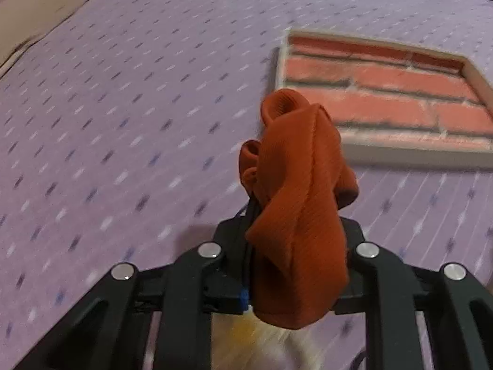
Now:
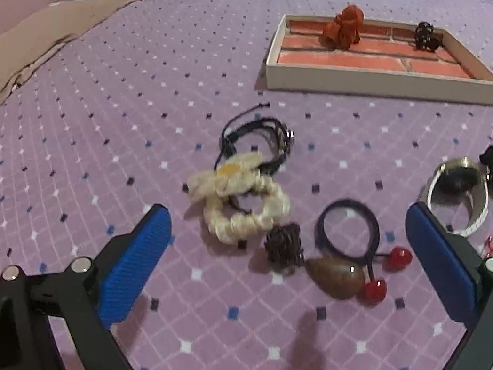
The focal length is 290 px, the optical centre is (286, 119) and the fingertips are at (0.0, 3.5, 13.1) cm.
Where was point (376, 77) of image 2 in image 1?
[411, 148]
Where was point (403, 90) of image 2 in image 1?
[435, 161]
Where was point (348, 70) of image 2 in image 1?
[375, 136]
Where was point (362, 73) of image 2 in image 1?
[396, 143]
